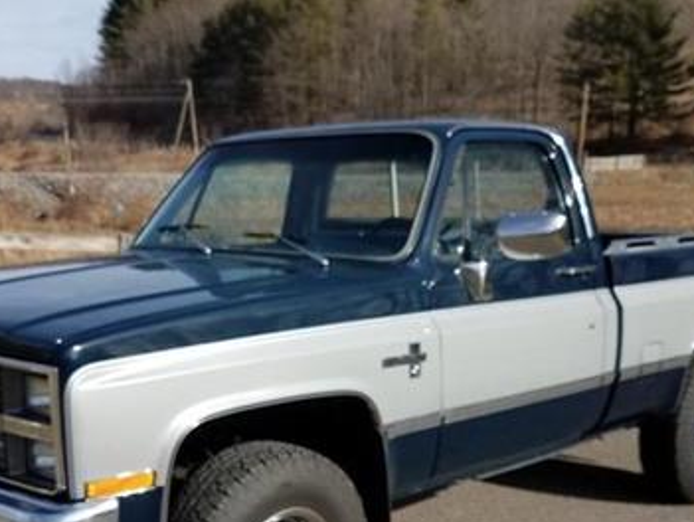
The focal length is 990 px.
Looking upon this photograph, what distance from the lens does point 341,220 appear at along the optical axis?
14.9ft

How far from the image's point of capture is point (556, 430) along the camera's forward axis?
15.6ft

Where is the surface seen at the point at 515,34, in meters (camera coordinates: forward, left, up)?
(57.15, -9.39, 12.62)

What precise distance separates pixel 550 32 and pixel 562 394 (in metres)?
55.7

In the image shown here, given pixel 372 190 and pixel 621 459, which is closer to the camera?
pixel 372 190

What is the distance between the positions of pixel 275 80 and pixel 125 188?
77.1ft

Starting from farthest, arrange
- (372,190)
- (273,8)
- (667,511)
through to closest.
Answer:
(273,8) > (667,511) > (372,190)

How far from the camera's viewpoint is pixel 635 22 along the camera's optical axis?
5745 centimetres

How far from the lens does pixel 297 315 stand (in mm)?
3562

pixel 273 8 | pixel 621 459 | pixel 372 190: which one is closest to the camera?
pixel 372 190

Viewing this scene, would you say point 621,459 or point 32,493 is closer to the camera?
point 32,493

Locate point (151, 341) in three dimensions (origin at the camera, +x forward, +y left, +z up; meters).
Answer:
(3.12, 0.62, -0.25)

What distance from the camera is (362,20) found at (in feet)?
187

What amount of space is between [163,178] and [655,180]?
82.2 feet

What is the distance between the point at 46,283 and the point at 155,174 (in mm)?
32602

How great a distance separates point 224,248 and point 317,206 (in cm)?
47

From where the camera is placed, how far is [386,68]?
55.2 m

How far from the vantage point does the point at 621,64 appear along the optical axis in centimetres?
5862

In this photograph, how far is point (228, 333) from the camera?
3.32m

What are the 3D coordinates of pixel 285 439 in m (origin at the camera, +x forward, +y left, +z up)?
(3.87, 0.24, -0.71)

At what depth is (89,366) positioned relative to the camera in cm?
296

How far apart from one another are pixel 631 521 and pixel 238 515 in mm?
2847

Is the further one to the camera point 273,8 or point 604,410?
point 273,8
